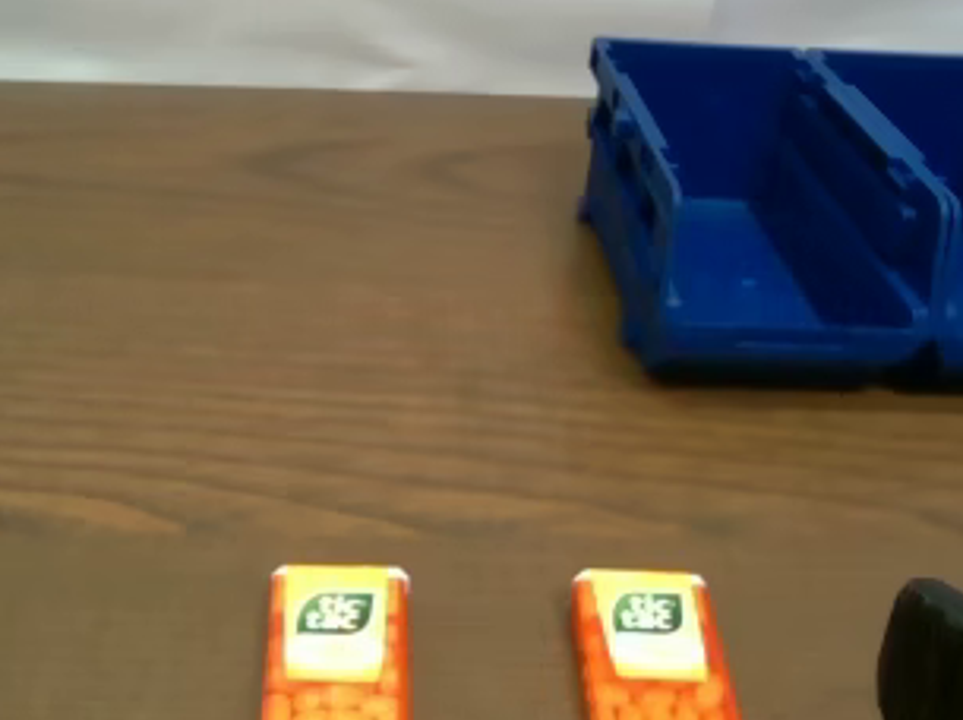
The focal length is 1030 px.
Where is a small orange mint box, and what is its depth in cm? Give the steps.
Pixel: (336, 674)
Edge pixels: (266, 686), (405, 686)
Size in pixels = 405 − 266 = 139 px
Physical size ≈ 3.6 cm
Distance = focal length × physical size / size in pixels = 1030 × 3.6 / 139 = 26.7 cm
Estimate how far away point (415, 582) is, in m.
0.30
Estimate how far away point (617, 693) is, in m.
0.26
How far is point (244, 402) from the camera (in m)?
0.37
